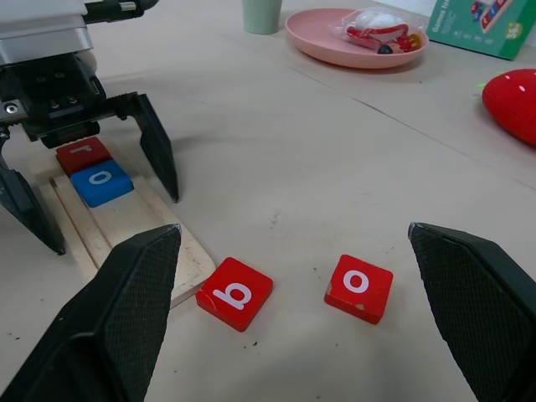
Query: Could a parallel gripper set to 60 mm close around the red block seen at (235, 292)? Yes or no?
Result: Yes
Query: Need to know the nearer one: the red block seen at (235, 292) or the blue block seen at (103, 182).
Result: The red block
Query: how wide would u say the blue block seen at (103, 182) is
In millimetres, please.
Result: About 31 mm
